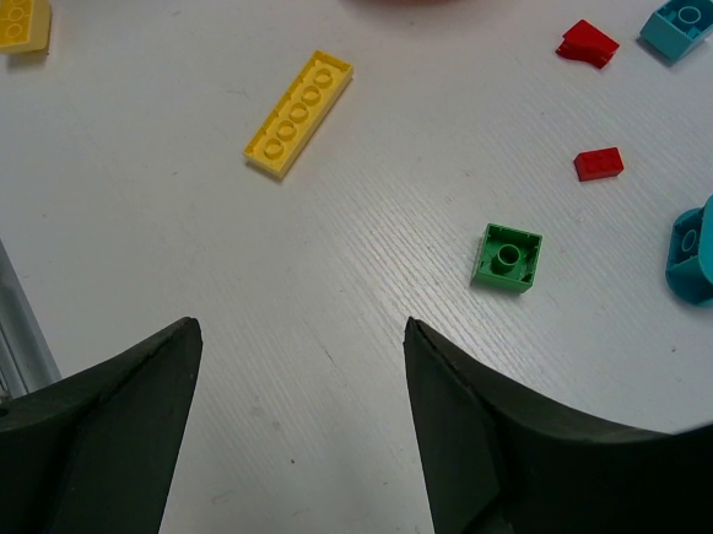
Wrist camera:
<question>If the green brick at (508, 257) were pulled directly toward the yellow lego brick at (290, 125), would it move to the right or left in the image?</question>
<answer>left</answer>
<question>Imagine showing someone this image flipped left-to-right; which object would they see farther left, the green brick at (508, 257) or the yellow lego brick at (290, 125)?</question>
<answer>the green brick</answer>
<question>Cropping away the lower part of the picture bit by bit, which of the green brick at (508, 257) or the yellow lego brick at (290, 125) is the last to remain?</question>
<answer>the yellow lego brick</answer>
